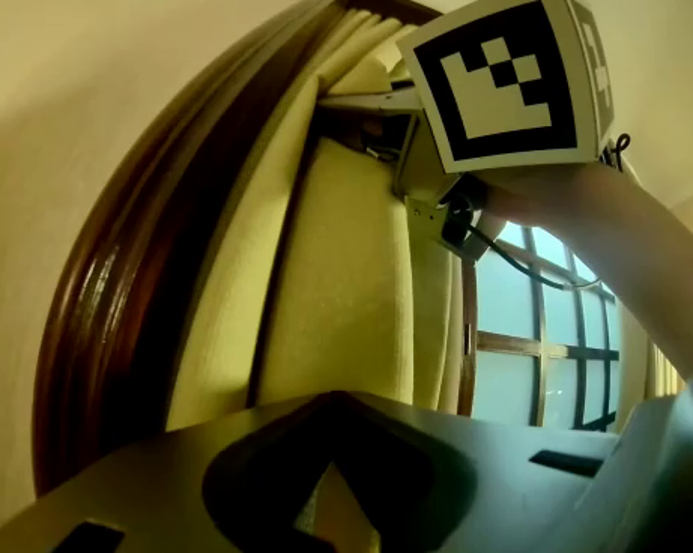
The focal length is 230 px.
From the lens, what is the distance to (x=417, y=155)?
12.0 cm

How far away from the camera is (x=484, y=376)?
1.457ft

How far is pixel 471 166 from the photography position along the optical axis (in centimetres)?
8.2

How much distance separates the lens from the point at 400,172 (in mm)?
134

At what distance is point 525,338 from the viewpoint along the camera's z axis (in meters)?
0.501

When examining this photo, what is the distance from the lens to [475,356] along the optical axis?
1.437ft

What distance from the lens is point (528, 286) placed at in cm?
56.1

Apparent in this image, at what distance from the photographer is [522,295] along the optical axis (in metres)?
0.544

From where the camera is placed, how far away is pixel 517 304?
53.0 cm
